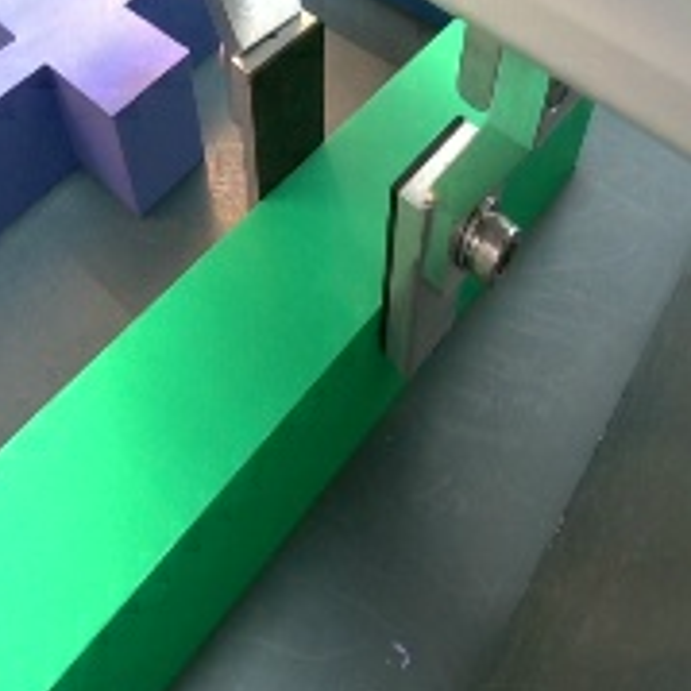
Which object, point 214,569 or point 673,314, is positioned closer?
point 214,569

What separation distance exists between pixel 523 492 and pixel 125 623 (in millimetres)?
96

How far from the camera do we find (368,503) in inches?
5.85

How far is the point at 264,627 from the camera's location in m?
0.134

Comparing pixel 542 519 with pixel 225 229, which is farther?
pixel 225 229

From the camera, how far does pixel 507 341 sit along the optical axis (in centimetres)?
17.2

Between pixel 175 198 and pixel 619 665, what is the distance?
6.38 inches

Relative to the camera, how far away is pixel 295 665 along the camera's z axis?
13.0 centimetres

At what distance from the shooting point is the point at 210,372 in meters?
0.134

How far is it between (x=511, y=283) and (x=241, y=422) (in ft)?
0.308

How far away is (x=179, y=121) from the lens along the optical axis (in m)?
0.194

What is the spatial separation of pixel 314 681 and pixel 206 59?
0.182m

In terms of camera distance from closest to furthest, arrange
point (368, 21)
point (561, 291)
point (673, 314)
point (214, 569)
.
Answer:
point (214, 569) < point (673, 314) < point (561, 291) < point (368, 21)

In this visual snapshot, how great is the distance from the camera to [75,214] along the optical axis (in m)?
0.197

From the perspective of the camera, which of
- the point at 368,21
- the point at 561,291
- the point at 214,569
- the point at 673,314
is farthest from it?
the point at 368,21

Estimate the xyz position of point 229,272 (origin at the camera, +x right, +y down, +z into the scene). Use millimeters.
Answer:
(-28, -13, 147)

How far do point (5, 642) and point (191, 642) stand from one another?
4.0cm

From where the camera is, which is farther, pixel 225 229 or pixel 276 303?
pixel 225 229

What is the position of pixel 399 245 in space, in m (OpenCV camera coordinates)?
(0.011, -0.016, 0.128)

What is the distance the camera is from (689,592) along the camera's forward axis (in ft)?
0.342

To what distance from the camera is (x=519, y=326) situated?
0.175 m

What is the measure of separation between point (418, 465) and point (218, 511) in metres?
0.055

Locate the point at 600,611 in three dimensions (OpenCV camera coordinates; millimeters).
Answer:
(48, 38, 113)
